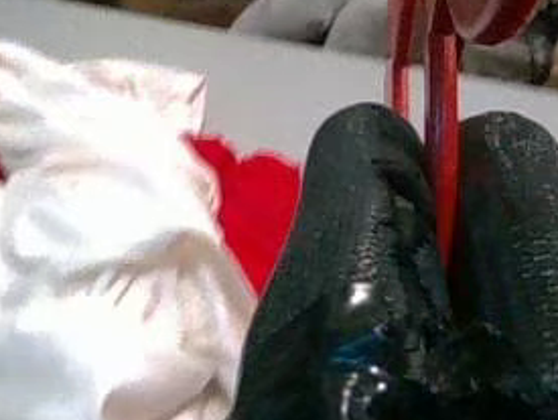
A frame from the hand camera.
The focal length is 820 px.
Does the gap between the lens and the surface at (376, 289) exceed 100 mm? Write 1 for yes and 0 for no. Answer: 0
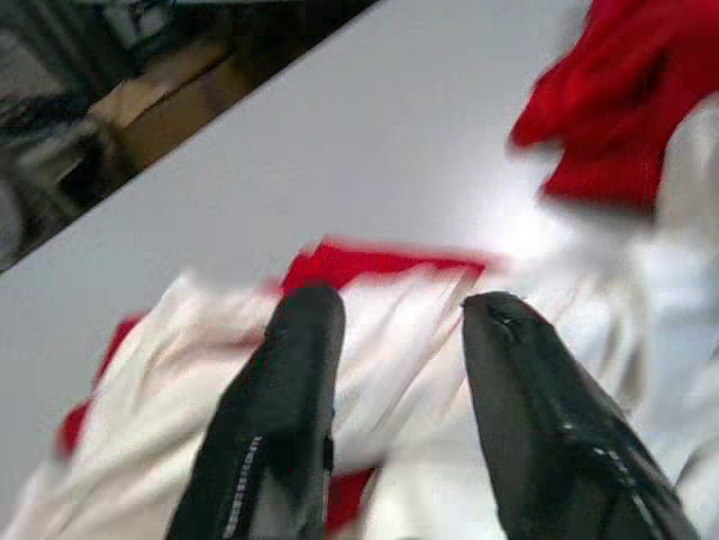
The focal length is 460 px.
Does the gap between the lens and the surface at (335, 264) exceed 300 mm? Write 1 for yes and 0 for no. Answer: 1
